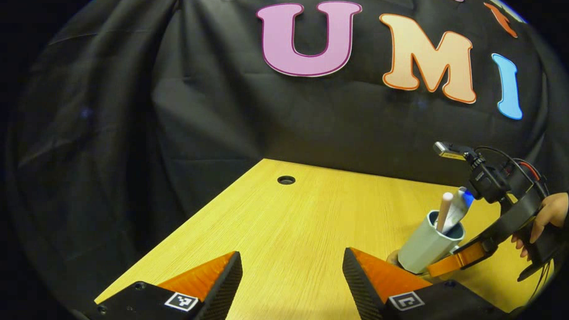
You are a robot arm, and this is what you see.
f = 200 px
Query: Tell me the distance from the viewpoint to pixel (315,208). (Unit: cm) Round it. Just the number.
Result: 46
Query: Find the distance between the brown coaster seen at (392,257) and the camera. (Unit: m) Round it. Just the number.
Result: 0.30
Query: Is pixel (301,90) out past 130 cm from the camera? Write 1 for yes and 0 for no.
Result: 0
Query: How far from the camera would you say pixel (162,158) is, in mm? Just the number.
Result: 642
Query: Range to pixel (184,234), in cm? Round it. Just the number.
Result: 35
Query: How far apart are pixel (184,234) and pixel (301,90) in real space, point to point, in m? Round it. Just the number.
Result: 0.53
